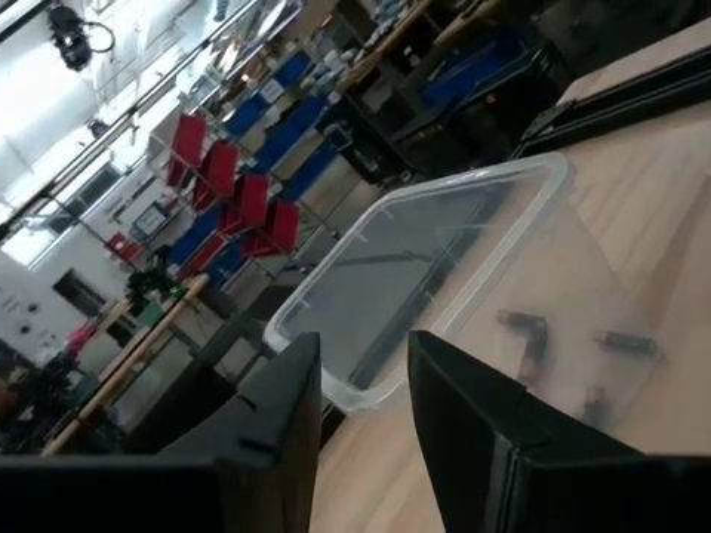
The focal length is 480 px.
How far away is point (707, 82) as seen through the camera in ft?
1.57

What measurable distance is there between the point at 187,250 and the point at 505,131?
7.739ft

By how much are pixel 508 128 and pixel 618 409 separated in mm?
2305

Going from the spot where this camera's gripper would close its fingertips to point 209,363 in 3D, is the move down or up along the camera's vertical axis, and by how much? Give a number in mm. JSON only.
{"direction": "down", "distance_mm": 472}

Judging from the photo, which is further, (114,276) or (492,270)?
(114,276)

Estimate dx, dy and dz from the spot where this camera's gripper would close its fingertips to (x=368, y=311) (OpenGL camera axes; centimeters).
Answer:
(1.2, -2.7, -39.7)

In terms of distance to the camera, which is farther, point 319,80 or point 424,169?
point 319,80

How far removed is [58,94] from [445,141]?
3.36 metres

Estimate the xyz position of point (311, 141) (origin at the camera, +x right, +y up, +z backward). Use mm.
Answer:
(-369, 1039, -3981)

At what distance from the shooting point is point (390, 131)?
11.740 feet

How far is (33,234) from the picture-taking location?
356.5 cm

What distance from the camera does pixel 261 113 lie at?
3934mm

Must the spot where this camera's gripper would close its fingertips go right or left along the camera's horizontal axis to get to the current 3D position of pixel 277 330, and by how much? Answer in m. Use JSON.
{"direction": "left", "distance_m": 0.073}

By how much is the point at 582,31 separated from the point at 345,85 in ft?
5.01

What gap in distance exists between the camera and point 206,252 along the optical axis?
363.7 cm

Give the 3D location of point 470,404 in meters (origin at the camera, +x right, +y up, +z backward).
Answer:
(0.017, -0.021, -0.073)

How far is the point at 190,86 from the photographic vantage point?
4.60 m

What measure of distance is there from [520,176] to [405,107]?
328.4cm

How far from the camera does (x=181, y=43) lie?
182.40 inches

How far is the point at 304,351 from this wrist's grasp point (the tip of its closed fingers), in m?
0.02

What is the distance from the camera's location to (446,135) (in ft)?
8.94

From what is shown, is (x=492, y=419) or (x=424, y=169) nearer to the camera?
(x=492, y=419)

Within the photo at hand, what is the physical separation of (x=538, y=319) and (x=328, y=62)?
3.67 metres

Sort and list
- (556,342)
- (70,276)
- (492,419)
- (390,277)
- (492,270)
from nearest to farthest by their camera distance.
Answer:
(492,419), (492,270), (556,342), (390,277), (70,276)

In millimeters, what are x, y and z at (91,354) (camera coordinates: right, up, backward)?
(-1837, -613, -3171)

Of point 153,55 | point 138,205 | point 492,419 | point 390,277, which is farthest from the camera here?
point 153,55

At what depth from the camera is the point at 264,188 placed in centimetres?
359.0
